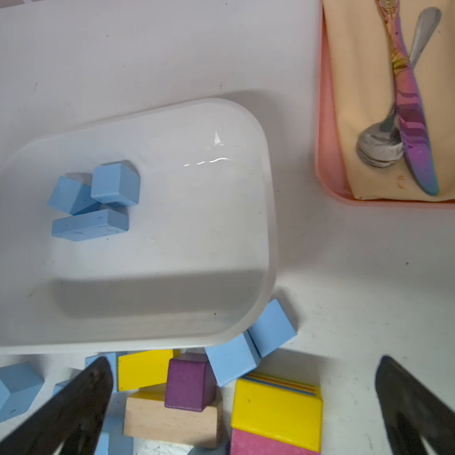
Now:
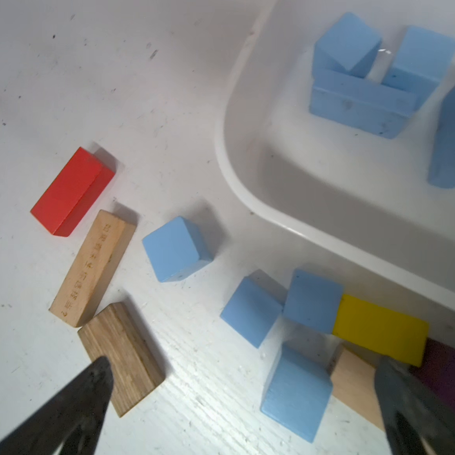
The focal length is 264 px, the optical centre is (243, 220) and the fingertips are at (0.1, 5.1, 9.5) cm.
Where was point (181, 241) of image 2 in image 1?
out of view
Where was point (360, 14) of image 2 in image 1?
[67, 173]
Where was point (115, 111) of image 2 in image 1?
out of view
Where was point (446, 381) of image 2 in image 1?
[170, 386]
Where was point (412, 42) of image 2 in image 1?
[97, 177]
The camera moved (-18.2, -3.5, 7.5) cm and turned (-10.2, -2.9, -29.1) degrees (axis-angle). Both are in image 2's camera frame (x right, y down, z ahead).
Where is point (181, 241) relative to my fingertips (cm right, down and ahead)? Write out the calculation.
Match in image 1: out of view, so can't triangulate
Depth: about 16.3 cm
Right of the camera = (x - centre x) * depth / focal length = (181 - 243) * 16.3 / 264 = -3.8 cm
Down from the camera = (y - centre y) * depth / focal length = (241 - 220) * 16.3 / 264 = 1.3 cm
Offset = (right, down, depth) - fingertips = (-3.8, 1.3, 16.3) - (0.1, 5.1, 9.5) = (-3.9, -3.8, 6.8) cm
Between the fingers? no
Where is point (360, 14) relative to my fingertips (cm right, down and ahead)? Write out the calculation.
Match in image 1: (67, 173)
Lens distortion: small
Corrected for the turn = (67, 173) rotated by (10.2, 2.9, 29.1) degrees = (131, 44)
Shift in x = 131 - 360 = -229 px
Pixels from centre = 131 - 243 = -112 px
Depth = (focal length * move right - pixels from centre * move ahead) / shift = (264 * (-18.2) - (-112) * 7.5) / (-229) = (-4804.8 - (-840)) / (-229) = -3964.8 / (-229) = 17.3 cm
Right of the camera: about 7.7 cm
Down from the camera: about -12.6 cm
Offset = (right, down, depth) - fingertips = (7.7, -12.6, 17.3) - (0.1, 5.1, 9.5) = (7.6, -17.7, 7.8) cm
Between the fingers? no
